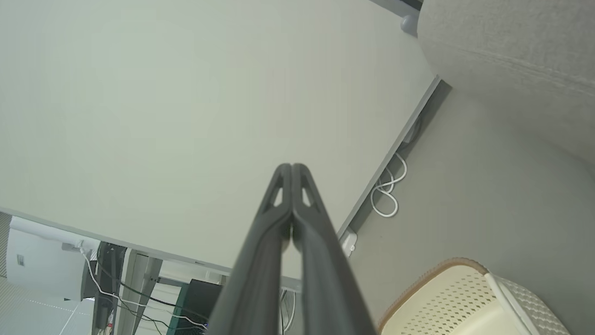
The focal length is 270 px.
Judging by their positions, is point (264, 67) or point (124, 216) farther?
point (124, 216)

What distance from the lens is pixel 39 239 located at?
1.019 metres

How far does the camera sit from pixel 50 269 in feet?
3.574

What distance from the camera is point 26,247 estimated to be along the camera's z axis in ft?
3.386

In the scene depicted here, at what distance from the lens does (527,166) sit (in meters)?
0.515

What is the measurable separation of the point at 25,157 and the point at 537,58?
112.6 cm

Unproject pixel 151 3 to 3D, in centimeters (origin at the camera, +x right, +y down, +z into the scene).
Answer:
(-33.5, -37.7, 58.7)

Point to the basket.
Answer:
(466, 313)

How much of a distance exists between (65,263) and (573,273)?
156.4 centimetres

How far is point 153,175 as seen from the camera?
80.6 centimetres

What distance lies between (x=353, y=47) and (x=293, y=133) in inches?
11.00

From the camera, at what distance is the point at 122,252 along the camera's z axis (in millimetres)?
1074

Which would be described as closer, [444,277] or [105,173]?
[444,277]

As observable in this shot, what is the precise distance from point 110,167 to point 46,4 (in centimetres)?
43.2

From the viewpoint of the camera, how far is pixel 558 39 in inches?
7.05

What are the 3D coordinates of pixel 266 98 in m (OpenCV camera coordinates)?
(-0.084, -0.188, 0.719)

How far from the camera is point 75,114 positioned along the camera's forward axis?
27.48 inches

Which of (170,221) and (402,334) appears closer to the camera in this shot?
(402,334)
